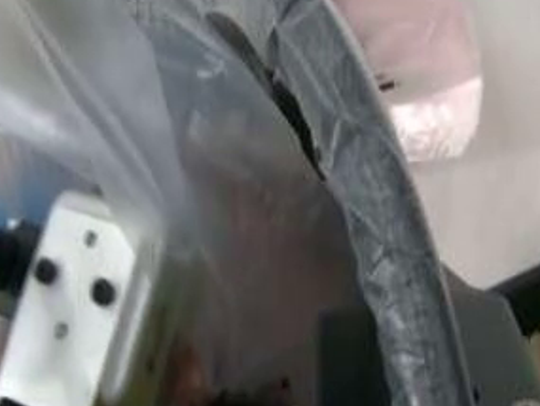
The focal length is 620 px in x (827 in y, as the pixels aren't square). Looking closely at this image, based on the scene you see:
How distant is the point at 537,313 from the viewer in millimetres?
492

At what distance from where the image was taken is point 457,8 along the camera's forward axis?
0.331m

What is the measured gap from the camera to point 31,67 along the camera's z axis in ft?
0.513

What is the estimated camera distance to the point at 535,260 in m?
0.476

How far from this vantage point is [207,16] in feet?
0.404

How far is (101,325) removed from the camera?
168 mm

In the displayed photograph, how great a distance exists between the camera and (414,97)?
1.179 ft

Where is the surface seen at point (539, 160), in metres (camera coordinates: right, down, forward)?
(0.198, -0.024, 0.440)

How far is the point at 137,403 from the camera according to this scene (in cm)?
17.3

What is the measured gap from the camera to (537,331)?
0.497m

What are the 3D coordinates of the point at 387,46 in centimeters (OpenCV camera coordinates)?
(6.7, -6.6, 35.2)

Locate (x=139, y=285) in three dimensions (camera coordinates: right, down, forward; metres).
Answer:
(-0.035, 0.017, 0.171)
